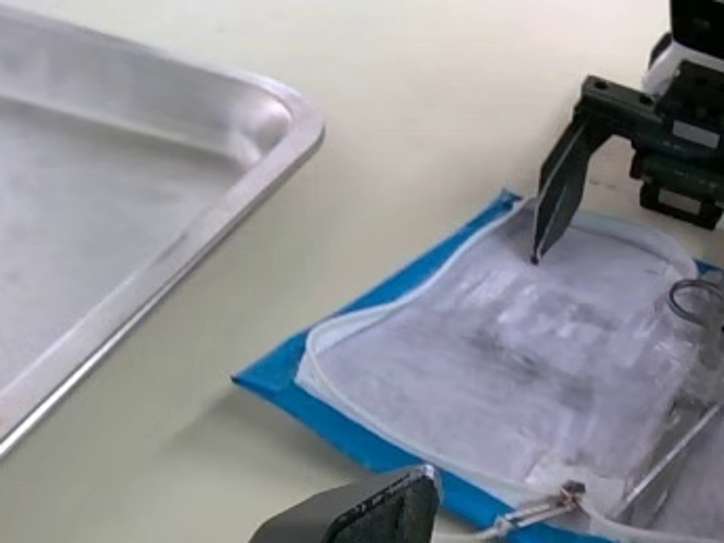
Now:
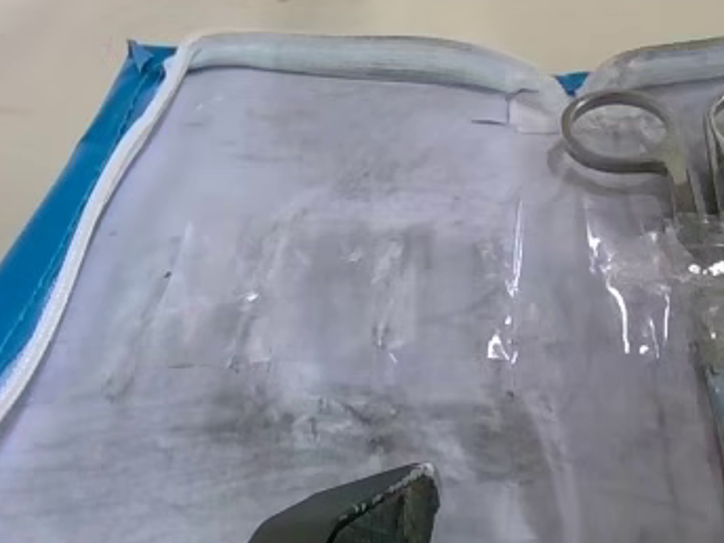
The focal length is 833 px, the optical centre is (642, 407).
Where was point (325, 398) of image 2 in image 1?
[518, 348]
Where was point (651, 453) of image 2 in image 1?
[633, 422]
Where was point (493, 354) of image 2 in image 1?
[593, 362]
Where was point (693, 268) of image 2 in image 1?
[697, 365]
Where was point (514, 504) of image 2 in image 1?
[570, 416]
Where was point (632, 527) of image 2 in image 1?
[611, 443]
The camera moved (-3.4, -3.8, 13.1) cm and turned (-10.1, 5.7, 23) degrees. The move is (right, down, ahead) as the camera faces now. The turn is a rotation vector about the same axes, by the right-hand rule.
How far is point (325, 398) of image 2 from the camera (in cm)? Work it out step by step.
Same point in image 1: (518, 348)
Lens distortion: small
With the camera's turn undone = (518, 348) rotated by (10.1, -5.7, -23) degrees = (386, 271)
Parallax in y = 271 − 398 = -127 px
Pixels from centre = 271 − 407 = -136 px
Depth = (focal length × move down − pixels from centre × move ahead) ÷ parallax = (833 × (-3.8) − (-136) × 13.1) ÷ (-127) = (-3165.4 − (-1781.6)) ÷ (-127) = -1383.8 ÷ (-127) = 10.9 cm
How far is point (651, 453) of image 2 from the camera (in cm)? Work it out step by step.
Same point in image 1: (633, 422)
Lens distortion: small
With the camera's turn undone = (633, 422) rotated by (10.1, -5.7, -23) degrees = (528, 297)
Parallax in y = 297 − 453 = -156 px
Pixels from centre = 297 − 407 = -110 px
Depth = (focal length × move down − pixels from centre × move ahead) ÷ parallax = (833 × (-3.8) − (-110) × 13.1) ÷ (-156) = (-3165.4 − (-1441)) ÷ (-156) = -1724.4 ÷ (-156) = 11.1 cm
